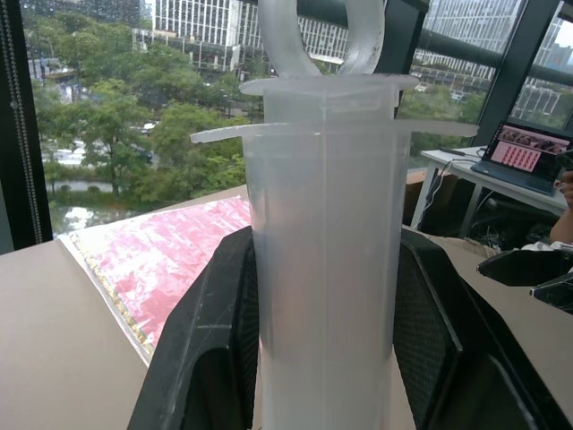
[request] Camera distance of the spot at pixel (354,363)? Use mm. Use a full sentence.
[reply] The distance between the lens and the spot at pixel (354,363) is 82 millimetres.
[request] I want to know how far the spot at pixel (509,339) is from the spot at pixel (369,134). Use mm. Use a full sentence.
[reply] The straight-line distance between the spot at pixel (509,339) and the spot at pixel (369,134) is 44 millimetres.
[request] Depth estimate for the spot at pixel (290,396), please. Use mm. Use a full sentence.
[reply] The spot at pixel (290,396) sits 89 millimetres from the camera.
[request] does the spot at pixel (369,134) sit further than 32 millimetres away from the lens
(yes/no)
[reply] Yes
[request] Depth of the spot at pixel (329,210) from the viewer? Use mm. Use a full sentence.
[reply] The distance from the camera to the spot at pixel (329,210) is 71 millimetres.
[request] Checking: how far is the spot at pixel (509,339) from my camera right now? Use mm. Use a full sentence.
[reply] The estimated depth of the spot at pixel (509,339) from the camera is 60 millimetres.
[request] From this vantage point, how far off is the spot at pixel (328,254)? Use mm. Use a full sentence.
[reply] The spot at pixel (328,254) sits 73 millimetres from the camera.
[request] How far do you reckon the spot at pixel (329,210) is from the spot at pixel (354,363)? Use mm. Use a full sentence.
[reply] The distance separating the spot at pixel (329,210) and the spot at pixel (354,363) is roughly 38 millimetres.
